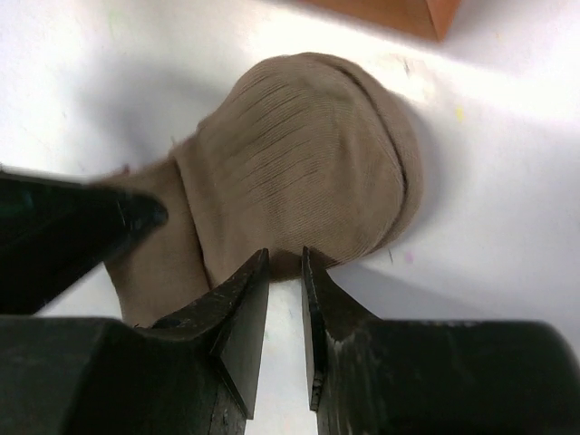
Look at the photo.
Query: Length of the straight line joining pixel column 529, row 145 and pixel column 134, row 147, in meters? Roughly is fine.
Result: 0.18 meters.
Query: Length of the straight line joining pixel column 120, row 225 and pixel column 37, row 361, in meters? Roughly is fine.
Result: 0.13 meters.
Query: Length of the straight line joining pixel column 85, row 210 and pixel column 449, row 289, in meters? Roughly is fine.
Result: 0.14 meters.
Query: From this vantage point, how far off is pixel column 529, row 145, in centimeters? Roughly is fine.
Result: 11 centimeters.
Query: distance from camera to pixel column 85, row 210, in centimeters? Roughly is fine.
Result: 14 centimeters.
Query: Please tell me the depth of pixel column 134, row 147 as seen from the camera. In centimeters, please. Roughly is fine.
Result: 19 centimeters.
